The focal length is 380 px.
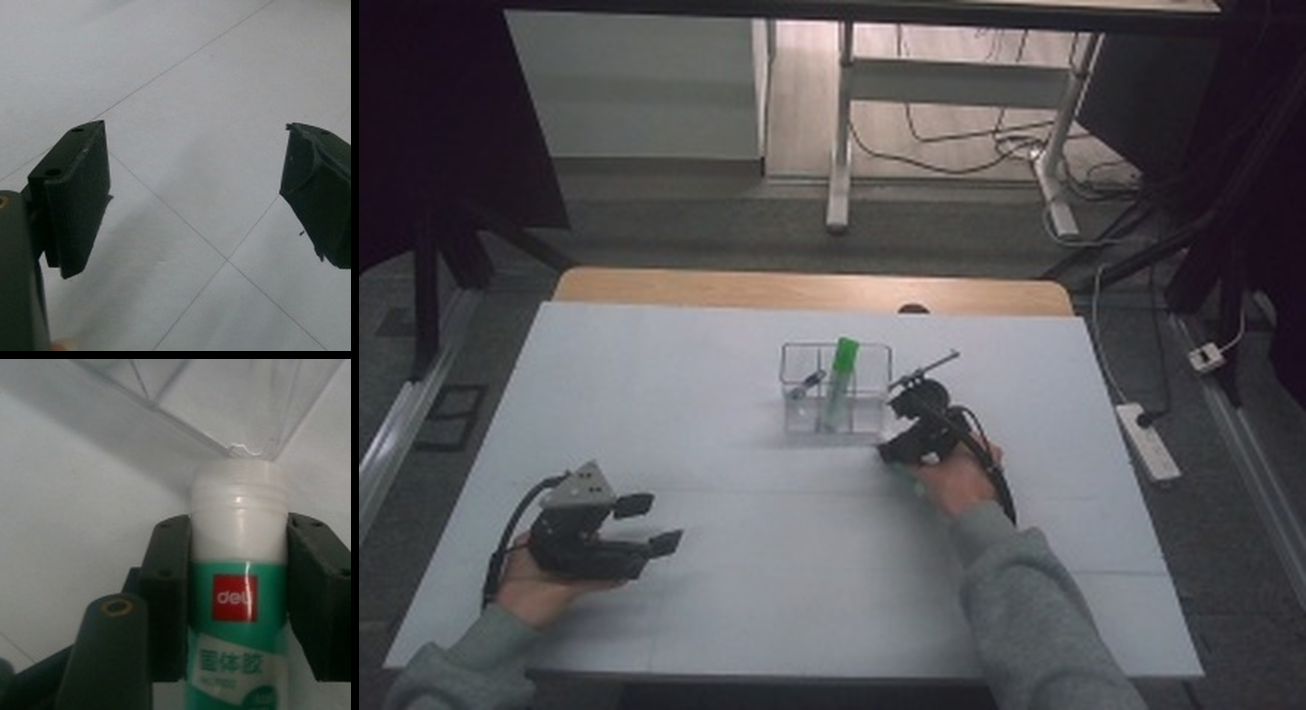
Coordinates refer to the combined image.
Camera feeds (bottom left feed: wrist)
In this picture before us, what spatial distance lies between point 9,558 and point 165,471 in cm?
5.7

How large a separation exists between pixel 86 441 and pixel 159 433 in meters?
0.025

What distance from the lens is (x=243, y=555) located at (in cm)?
7.8

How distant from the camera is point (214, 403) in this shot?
12.1 cm

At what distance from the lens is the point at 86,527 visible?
12.2 centimetres

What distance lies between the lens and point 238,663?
0.242 feet

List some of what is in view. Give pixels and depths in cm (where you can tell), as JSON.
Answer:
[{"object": "clear plastic box", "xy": [184, 368]}, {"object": "green glue stick", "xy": [236, 604], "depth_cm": 7.5}]

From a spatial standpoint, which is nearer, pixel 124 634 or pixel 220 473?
pixel 124 634

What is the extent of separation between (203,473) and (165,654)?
40 millimetres

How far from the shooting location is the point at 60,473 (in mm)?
127

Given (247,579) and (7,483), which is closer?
(247,579)

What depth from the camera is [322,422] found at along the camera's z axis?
0.377ft

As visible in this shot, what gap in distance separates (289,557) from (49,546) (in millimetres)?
76

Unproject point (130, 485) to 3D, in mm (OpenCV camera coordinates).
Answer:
(-14, -16, 122)

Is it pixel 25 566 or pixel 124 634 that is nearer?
pixel 124 634

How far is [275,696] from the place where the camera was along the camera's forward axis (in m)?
0.075

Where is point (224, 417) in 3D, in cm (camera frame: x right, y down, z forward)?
(1.6, -3.7, 11.9)

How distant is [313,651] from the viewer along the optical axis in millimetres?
74
